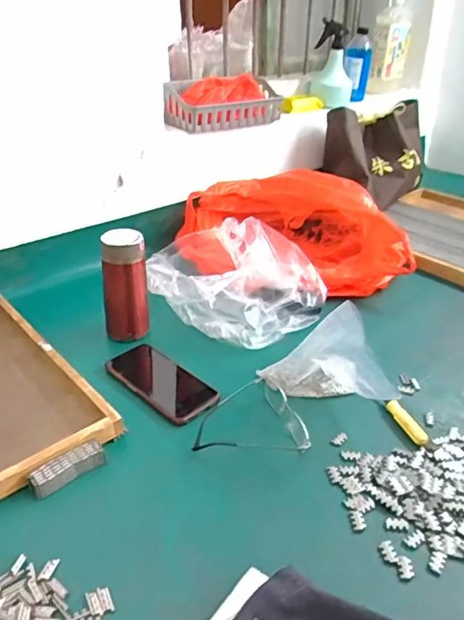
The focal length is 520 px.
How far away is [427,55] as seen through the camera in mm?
1397

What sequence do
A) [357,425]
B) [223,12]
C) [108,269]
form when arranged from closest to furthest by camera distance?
[357,425] < [108,269] < [223,12]

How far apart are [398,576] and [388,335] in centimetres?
37.4

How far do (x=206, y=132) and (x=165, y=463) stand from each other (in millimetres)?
673

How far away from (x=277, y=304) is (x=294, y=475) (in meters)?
0.30

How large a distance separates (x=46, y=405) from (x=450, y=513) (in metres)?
0.48

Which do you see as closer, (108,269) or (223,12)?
(108,269)

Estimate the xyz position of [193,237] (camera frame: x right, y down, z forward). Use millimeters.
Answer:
(-72, -134, 947)

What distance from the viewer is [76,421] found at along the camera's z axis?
617 mm

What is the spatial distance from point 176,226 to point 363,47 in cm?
70.4

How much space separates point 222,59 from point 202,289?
672 millimetres

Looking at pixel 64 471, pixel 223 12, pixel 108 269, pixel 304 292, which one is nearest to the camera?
pixel 64 471

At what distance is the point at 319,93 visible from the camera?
1251 mm

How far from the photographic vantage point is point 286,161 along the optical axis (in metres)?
1.21

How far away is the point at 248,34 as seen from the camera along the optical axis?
3.880 feet

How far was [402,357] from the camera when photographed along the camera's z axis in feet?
2.47

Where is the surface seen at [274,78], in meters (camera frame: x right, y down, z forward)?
(0.107, -0.582, 1.280)

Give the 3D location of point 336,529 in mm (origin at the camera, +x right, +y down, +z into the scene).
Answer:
(104, 219, 521)

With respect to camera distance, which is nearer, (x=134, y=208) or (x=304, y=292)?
(x=304, y=292)

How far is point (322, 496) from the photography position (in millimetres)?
552

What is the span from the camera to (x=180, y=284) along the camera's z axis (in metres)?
0.77

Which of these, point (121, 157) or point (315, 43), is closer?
point (121, 157)

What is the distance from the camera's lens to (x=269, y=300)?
82.8 centimetres
